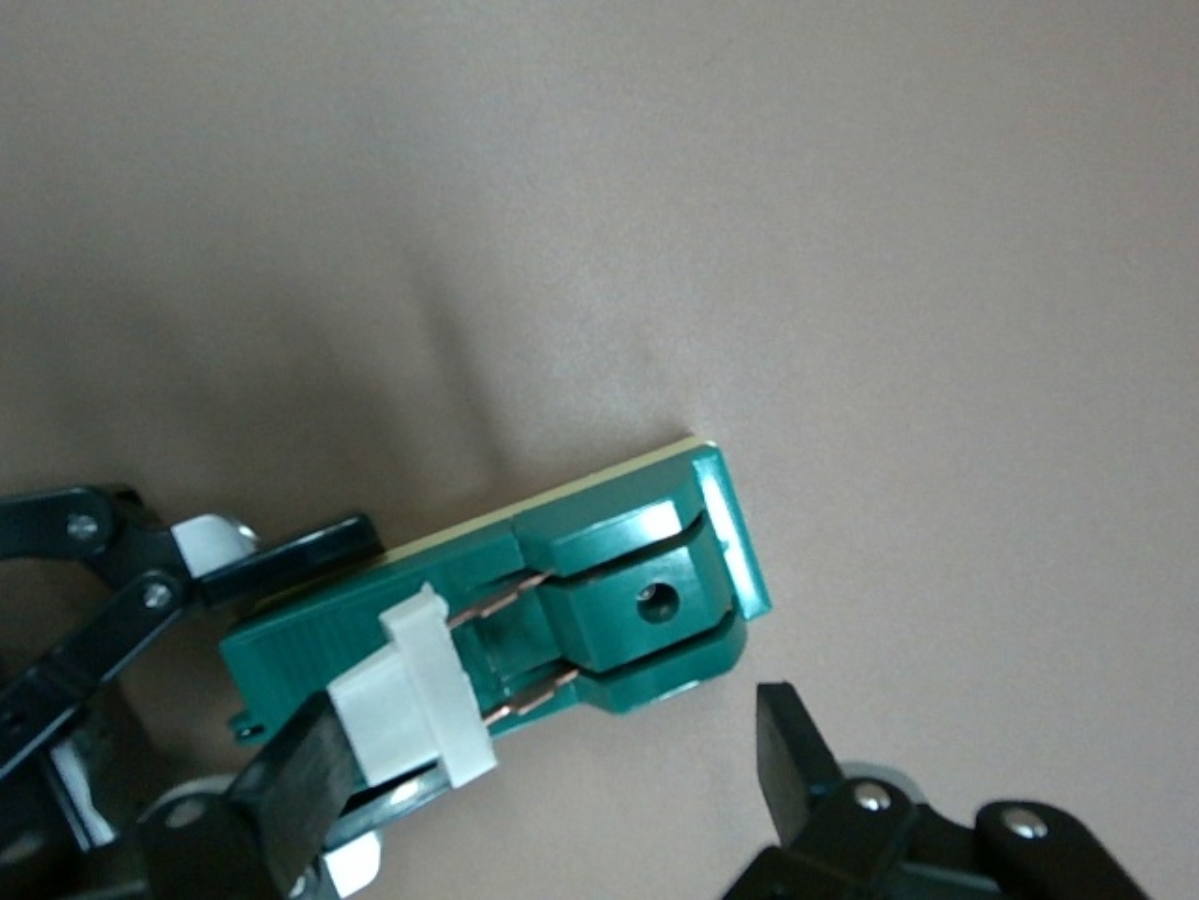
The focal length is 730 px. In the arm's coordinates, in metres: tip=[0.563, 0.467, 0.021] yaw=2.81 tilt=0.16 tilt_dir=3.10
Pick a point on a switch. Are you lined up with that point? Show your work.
Switch: at (564, 621)
Going straight down, the gripper lands at: (556, 716)
Offset right in the picture ≈ 0.002 m
Offset up in the picture ≈ 0.025 m
Picture right, in the arm's axes = (cos(yaw), sin(yaw)) = (cos(2.81), sin(2.81)) = (-0.946, 0.326)
Picture up, in the arm's axes = (-sin(yaw), cos(yaw)) = (-0.326, -0.946)
Move = offset right * picture right + offset up * picture up = 0.002 * (-0.946, 0.326) + 0.025 * (-0.326, -0.946) = (-0.010, -0.023) m
Target = tip + move = (0.563, 0.467) + (-0.010, -0.023) = (0.553, 0.444) m
Length of the move = sqrt((-0.010)^2 + (-0.023)^2) = 0.025 m
Lined up (within 0.02 m)? 0.025 >= 0.02, so no
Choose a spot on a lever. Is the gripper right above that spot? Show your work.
Lever: at (422, 685)
Going straight down, the gripper lands at: (556, 716)
Offset right in the picture ≈ -0.027 m
Offset up in the picture ≈ 0.016 m
Picture right, in the arm's axes = (cos(yaw), sin(yaw)) = (cos(2.81), sin(2.81)) = (-0.946, 0.326)
Picture up, in the arm's axes = (-sin(yaw), cos(yaw)) = (-0.326, -0.946)
Move = offset right * picture right + offset up * picture up = -0.027 * (-0.946, 0.326) + 0.016 * (-0.326, -0.946) = (0.020, -0.024) m
Target = tip + move = (0.563, 0.467) + (0.020, -0.024) = (0.583, 0.443) m
Length of the move = sqrt(0.020^2 + (-0.024)^2) = 0.031 m
Lined up (within 0.02 m)? 0.031 >= 0.02, so no
